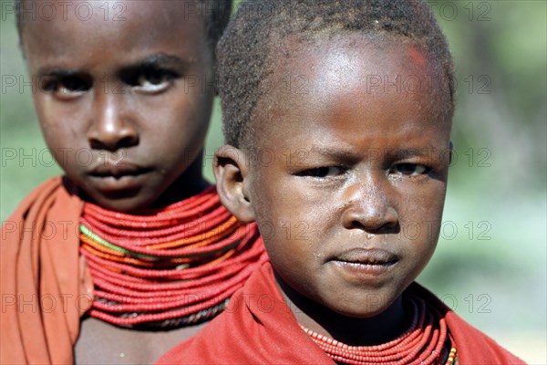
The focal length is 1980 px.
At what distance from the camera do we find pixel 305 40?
15.6 feet

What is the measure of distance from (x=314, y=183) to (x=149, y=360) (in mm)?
1657

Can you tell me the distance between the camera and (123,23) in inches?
233

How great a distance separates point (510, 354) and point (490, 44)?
10.0 metres

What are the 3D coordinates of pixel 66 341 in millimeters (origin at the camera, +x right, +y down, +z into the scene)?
(-624, 478, 5941)

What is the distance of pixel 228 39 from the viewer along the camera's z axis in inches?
212

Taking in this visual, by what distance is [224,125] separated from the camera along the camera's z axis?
5.33 meters

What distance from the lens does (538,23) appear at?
14.7 meters

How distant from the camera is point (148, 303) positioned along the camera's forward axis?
243 inches

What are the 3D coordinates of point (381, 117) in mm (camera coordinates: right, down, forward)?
(249, -150, 4547)

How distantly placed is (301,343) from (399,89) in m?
0.66

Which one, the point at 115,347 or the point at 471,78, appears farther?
the point at 471,78

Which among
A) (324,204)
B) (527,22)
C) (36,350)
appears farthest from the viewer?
(527,22)

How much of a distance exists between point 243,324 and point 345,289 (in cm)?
43

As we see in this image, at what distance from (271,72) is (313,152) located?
13.7 inches

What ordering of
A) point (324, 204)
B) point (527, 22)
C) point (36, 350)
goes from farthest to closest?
point (527, 22)
point (36, 350)
point (324, 204)

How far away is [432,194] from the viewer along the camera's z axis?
15.6 feet

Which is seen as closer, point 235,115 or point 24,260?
point 235,115

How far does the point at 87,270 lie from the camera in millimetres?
6230

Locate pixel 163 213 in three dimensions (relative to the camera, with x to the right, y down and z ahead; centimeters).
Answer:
(-35, 10, 630)

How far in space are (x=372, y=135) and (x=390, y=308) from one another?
71cm

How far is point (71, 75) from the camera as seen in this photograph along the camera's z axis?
5965 mm
